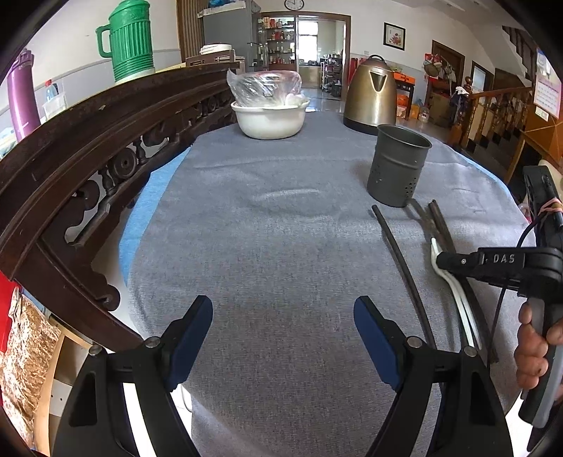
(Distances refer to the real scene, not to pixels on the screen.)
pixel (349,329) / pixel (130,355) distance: 16.7 centimeters
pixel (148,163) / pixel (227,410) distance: 43.9 centimeters
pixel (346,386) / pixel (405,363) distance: 10.6 centimeters
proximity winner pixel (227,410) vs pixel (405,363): pixel (405,363)
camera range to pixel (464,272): 15.5 centimeters
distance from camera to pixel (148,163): 36.3 centimeters
